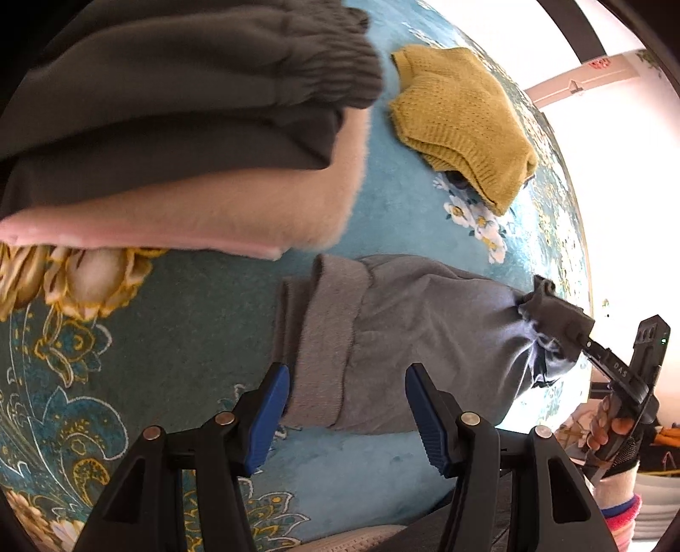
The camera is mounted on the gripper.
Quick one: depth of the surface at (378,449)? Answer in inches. 9 in
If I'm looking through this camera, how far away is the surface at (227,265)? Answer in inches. 7 in
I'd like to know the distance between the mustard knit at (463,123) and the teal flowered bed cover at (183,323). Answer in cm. 38 cm
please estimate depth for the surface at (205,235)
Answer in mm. 132 mm
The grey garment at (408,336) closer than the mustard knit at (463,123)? yes
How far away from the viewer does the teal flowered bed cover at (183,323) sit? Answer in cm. 16 cm
